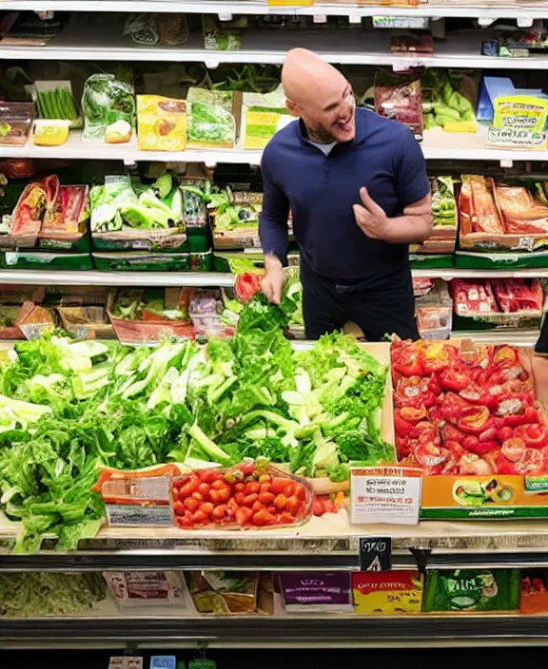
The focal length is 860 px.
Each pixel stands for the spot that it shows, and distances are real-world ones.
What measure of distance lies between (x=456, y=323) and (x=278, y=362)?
2140 mm

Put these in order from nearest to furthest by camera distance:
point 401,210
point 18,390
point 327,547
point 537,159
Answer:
point 327,547, point 18,390, point 401,210, point 537,159

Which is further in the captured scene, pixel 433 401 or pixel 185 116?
pixel 185 116

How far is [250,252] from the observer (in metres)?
4.25

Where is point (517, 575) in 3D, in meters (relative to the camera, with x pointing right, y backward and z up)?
(0.71, -2.52, -0.70)

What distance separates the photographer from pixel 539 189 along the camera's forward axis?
427 centimetres

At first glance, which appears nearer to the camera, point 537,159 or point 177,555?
point 177,555

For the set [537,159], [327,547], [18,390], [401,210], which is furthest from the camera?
[537,159]

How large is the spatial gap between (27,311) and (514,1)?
278cm

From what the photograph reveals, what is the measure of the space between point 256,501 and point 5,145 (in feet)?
8.37

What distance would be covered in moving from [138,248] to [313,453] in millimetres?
2160

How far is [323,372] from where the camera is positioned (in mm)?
2648

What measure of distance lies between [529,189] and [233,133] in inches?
59.7

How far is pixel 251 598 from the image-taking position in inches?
102

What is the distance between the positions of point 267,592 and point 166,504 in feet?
2.16

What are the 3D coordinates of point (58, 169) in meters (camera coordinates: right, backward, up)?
(-1.11, -4.45, 0.85)

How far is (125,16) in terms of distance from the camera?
13.8 ft

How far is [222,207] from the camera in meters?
4.18

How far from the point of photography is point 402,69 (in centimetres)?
393

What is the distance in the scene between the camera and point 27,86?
4.23 metres

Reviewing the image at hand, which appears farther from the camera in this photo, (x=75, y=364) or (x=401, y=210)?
(x=401, y=210)

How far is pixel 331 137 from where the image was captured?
3.02 metres

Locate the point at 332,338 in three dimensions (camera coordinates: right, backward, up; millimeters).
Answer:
(191, -2812, -14)
